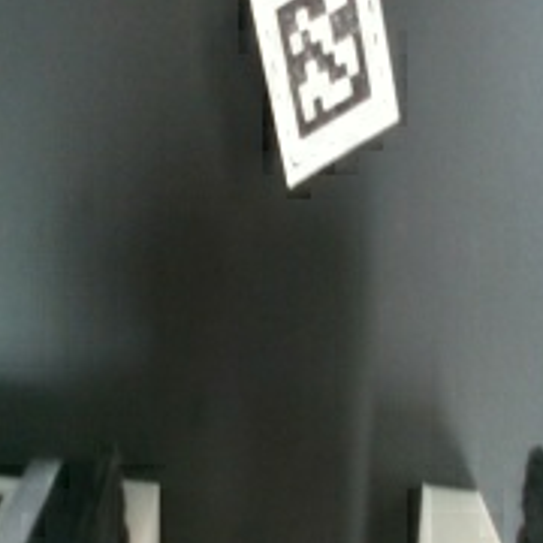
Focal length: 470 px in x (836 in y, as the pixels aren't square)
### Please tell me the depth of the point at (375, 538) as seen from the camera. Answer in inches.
The depth is 6.8in.

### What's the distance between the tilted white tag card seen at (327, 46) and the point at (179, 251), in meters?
Best guess: 0.066m.

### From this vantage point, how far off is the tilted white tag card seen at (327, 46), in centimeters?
Roughly 12.0cm.

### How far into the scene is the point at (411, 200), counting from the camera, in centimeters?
15.5cm from the camera.

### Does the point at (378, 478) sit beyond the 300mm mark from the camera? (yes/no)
no

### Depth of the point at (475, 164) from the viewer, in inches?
Its depth is about 6.0in.

